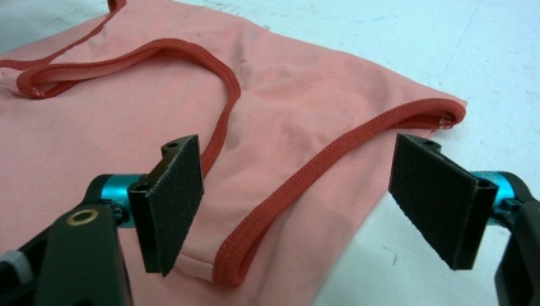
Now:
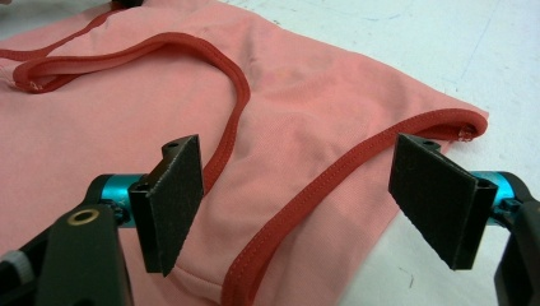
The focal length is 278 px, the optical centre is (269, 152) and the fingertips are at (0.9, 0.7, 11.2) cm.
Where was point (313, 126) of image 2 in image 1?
[300, 119]
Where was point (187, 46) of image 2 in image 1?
[181, 51]
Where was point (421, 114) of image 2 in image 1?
[403, 104]
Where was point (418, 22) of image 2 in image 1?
[403, 22]
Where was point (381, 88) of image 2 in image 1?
[365, 83]
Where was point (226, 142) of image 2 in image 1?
[217, 136]
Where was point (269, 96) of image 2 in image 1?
[258, 93]
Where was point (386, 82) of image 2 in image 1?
[370, 77]
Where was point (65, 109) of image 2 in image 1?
[66, 112]
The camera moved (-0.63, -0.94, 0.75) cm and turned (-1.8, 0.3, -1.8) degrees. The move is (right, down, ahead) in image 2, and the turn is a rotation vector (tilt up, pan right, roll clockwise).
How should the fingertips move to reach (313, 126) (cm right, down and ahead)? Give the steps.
Match in image 1: (300, 119)
Lens distortion: small
With the camera's turn undone = (300, 119) rotated by (1.8, -0.3, 1.8) degrees = (300, 111)
Disparity in y = 111 - 126 = -15 px
Pixels from centre = 111 - 152 = -41 px
Depth = (focal length * move down - pixels from centre * move ahead) / disparity = (278 * (-0.94) - (-41) * 0.75) / (-15) = (-261.32 - (-30.75)) / (-15) = -230.57 / (-15) = 15.4 cm
Right of the camera = (x - centre x) * depth / focal length = (313 - 269) * 15.4 / 278 = 2.4 cm
Down from the camera = (y - centre y) * depth / focal length = (126 - 152) * 15.4 / 278 = -1.4 cm
From the fingertips = (right, down, depth) - fingertips = (2.4, -1.4, 15.4) - (0.9, 0.7, 11.2) = (1.5, -2.1, 4.2) cm
If I closed now, would that point be between the fingertips? no
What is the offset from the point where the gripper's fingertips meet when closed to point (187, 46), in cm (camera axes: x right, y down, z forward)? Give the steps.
Match in image 1: (181, 51)
Lens distortion: small
With the camera's turn undone = (181, 51) rotated by (1.8, -0.3, 1.8) degrees = (182, 38)
Disparity in y = 38 - 46 = -8 px, too small to triangulate
Estimated depth: about 20.2 cm
Right of the camera = (x - centre x) * depth / focal length = (187 - 269) * 20.2 / 278 = -6.0 cm
Down from the camera = (y - centre y) * depth / focal length = (46 - 152) * 20.2 / 278 = -7.7 cm
From the fingertips = (right, down, depth) - fingertips = (-6.0, -7.7, 20.2) - (0.9, 0.7, 11.2) = (-6.9, -8.4, 9.0) cm
If I closed now, would that point be between the fingertips? no
